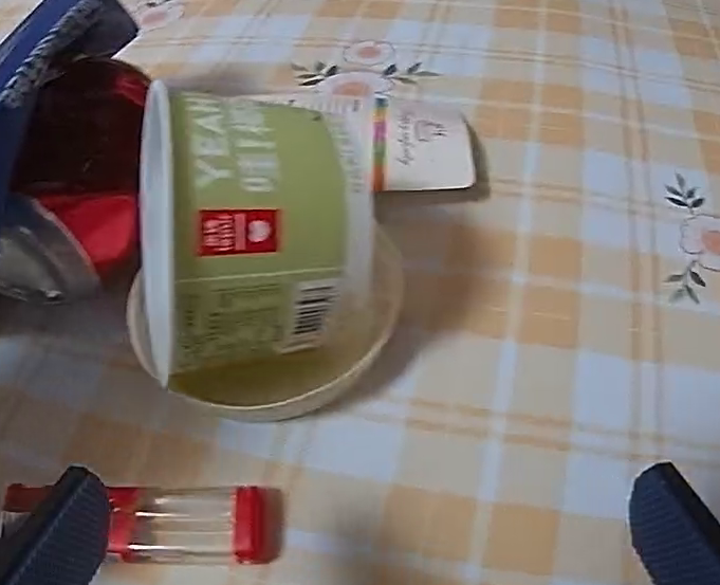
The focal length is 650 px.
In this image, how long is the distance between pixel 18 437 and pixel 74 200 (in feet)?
0.276

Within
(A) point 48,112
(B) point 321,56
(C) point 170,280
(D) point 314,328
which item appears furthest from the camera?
(B) point 321,56

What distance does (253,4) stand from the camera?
383 mm

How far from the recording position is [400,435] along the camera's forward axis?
0.192m

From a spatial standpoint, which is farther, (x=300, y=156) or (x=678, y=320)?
(x=678, y=320)

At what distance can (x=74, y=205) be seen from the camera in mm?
206

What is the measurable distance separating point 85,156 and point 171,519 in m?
0.135

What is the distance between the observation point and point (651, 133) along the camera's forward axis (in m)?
0.272

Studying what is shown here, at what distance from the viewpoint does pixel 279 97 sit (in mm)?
306

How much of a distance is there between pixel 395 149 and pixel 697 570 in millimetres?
203

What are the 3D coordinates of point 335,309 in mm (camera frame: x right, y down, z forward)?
(-6, 4, 174)

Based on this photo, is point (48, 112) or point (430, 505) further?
point (48, 112)

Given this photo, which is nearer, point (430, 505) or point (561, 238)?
point (430, 505)

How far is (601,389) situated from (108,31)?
0.232 meters

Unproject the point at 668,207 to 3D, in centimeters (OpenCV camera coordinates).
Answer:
(12.5, -3.4, 24.2)

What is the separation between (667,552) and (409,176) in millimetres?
180

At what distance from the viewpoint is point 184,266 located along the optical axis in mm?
147

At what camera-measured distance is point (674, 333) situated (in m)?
0.204

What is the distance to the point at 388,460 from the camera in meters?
0.187

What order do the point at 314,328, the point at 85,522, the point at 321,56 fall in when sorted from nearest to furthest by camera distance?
the point at 85,522 → the point at 314,328 → the point at 321,56

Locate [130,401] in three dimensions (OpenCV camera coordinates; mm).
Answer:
(-77, 36, 207)

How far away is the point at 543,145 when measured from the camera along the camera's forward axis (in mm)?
270

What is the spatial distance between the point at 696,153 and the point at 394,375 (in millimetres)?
175
